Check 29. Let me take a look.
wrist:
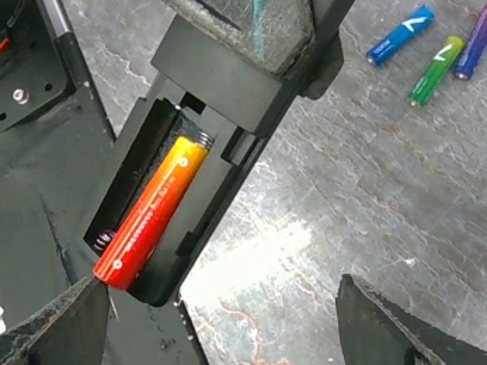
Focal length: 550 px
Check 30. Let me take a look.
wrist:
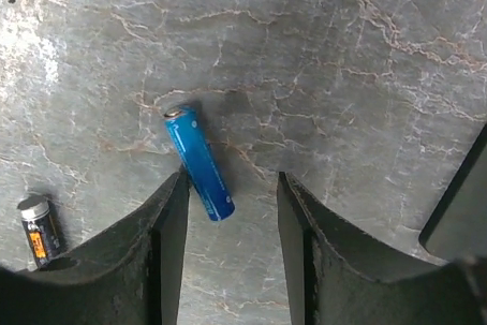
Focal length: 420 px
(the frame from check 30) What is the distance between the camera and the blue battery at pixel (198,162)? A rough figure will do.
Somewhere near 6 inches.
